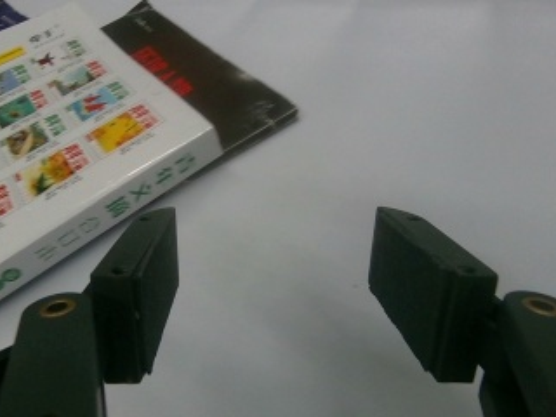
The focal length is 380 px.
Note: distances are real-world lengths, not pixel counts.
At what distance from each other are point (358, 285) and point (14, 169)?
15.8 cm

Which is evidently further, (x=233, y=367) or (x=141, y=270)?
(x=233, y=367)

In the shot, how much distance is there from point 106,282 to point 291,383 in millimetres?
73

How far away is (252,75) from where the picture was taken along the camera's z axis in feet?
0.731

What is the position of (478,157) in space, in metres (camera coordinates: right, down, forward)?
(0.081, -0.021, 0.161)

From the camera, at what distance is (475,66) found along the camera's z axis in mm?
198

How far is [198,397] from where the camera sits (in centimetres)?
11.4

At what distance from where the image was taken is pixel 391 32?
231 millimetres

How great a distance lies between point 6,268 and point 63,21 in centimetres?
18.5

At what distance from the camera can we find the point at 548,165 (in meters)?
0.154

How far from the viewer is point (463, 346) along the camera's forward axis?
70 mm

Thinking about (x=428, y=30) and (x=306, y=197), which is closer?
(x=306, y=197)

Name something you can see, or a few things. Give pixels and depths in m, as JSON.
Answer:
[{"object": "black booklet", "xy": [209, 82], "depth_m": 0.220}, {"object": "white book", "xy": [4, 164], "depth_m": 0.166}]

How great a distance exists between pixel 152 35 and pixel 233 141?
150 millimetres

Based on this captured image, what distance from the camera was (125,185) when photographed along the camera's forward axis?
0.151m

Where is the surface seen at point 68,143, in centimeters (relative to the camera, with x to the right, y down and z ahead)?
(-9.9, -3.1, 16.9)

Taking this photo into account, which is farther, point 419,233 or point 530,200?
point 530,200

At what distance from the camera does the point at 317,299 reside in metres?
0.130
